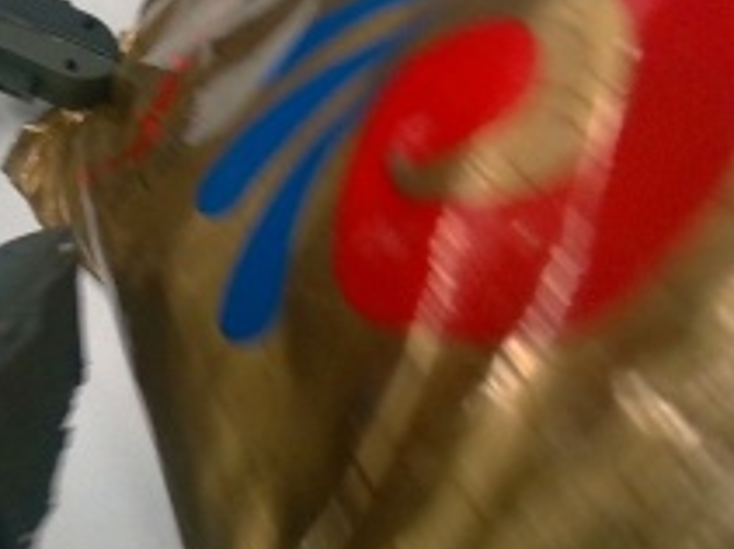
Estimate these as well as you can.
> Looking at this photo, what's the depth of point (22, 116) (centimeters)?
approx. 20.4 centimeters
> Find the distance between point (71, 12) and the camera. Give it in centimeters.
approx. 17.8 centimeters
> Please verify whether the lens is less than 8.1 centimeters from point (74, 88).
no
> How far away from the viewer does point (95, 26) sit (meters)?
approx. 0.179 meters
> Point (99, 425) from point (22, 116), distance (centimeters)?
approx. 9.6 centimeters
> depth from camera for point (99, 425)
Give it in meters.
approx. 0.168 meters
